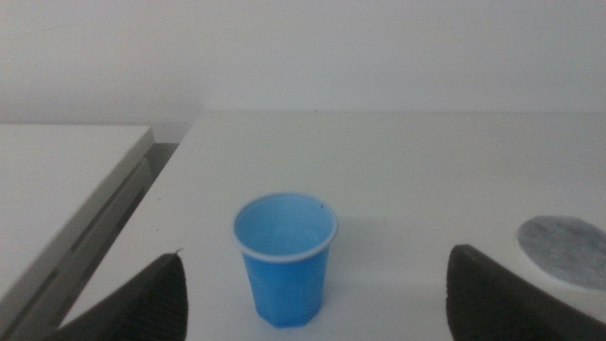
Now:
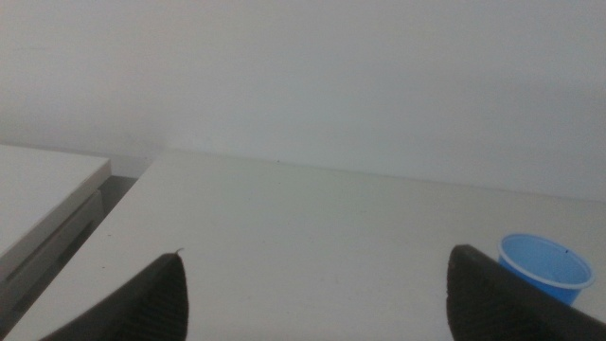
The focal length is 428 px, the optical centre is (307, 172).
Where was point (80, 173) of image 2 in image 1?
[125, 143]
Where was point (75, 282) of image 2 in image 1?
[132, 246]
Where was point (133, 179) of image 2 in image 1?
[176, 144]
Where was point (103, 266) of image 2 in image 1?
[157, 229]
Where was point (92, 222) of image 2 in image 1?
[143, 189]
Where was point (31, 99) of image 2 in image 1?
[69, 77]
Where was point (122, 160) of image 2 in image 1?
[163, 127]
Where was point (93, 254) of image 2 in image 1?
[146, 218]
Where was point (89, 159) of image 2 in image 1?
[131, 129]
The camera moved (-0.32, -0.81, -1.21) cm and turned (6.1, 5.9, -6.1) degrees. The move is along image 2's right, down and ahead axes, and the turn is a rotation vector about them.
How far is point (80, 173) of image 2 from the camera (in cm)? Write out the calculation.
Same point in image 1: (125, 143)
Lens distortion: small
Without the rotation = (125, 143) rotated by (-6.1, -5.9, 6.1) degrees = (73, 166)
Shift in x = 73 - 80 = -7 px, too small to triangulate
Depth by eye ~ 54.3 cm
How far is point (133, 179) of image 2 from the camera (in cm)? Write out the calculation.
Same point in image 1: (176, 144)
Lens distortion: small
Without the rotation = (176, 144) rotated by (-6.1, -5.9, 6.1) degrees = (128, 173)
Shift in y = 173 - 179 = -6 px, too small to triangulate
Depth by eye ~ 66.7 cm
